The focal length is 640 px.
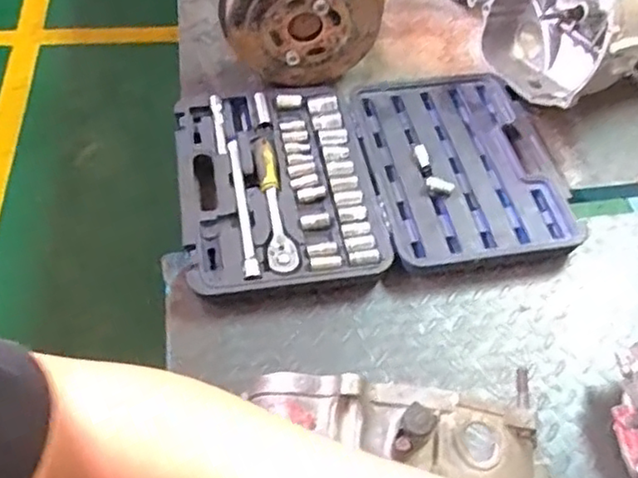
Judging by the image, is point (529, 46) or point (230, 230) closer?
point (230, 230)

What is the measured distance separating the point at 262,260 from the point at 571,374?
1.395ft

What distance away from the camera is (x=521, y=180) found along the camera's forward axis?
38.20 inches

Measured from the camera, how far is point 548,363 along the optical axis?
825 millimetres

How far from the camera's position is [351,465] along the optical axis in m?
0.28

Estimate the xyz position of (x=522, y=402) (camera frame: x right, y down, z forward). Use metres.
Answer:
(0.174, 0.140, 0.546)

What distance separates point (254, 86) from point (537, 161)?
0.48 m

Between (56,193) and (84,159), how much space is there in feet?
0.41

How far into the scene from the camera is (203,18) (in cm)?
118.1

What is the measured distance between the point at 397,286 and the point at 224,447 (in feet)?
1.98

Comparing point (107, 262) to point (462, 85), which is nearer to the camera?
point (462, 85)

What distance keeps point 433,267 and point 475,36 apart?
567 mm

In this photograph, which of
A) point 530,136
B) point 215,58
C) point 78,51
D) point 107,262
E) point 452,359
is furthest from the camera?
point 78,51

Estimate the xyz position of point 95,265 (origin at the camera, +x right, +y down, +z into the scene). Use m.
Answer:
(-0.537, 0.063, 1.538)

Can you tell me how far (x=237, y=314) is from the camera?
0.83 meters

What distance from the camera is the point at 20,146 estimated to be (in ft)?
6.58

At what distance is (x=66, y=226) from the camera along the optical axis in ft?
5.47

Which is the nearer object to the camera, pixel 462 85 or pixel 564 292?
pixel 564 292

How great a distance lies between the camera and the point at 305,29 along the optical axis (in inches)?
39.25

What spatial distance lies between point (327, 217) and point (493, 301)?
254 mm

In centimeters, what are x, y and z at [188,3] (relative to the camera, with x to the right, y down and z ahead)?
(-25.0, -44.9, 121.8)

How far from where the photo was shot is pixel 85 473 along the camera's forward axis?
28.6 centimetres

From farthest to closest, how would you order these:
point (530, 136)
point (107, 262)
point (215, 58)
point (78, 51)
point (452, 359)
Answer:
point (78, 51) > point (107, 262) > point (215, 58) > point (530, 136) > point (452, 359)
